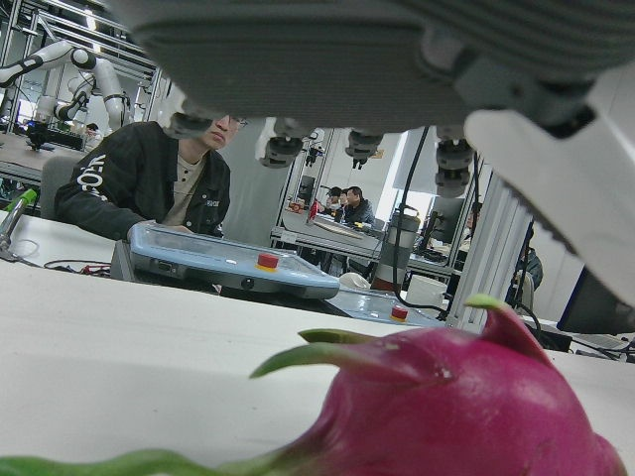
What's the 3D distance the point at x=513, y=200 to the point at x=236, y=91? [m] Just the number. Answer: 0.585
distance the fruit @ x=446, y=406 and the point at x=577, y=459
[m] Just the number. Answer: 0.048
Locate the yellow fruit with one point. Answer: Not in view.
